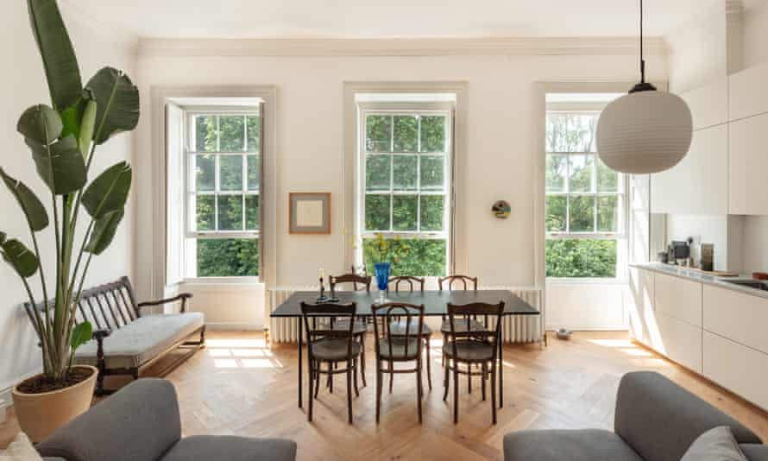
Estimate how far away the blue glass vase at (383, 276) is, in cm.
352.0
